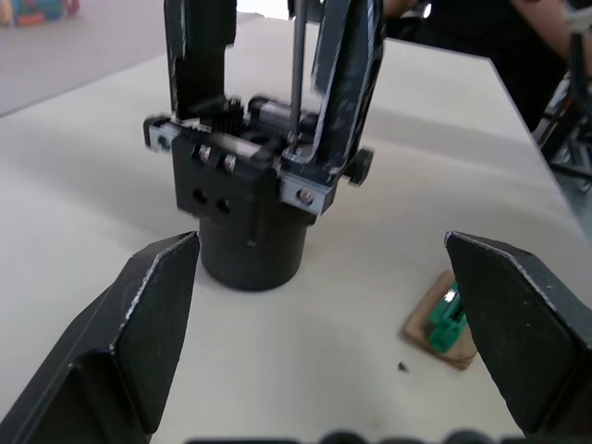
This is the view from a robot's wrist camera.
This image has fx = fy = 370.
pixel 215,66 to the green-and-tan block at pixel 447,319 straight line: 0.136 meters
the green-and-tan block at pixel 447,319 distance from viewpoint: 0.143 meters
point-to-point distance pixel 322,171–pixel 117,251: 0.107 meters
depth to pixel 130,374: 0.060 meters
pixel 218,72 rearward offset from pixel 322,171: 0.027 meters
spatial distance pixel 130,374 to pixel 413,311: 0.131 meters
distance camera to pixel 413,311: 0.162 meters
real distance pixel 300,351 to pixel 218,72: 0.115 meters
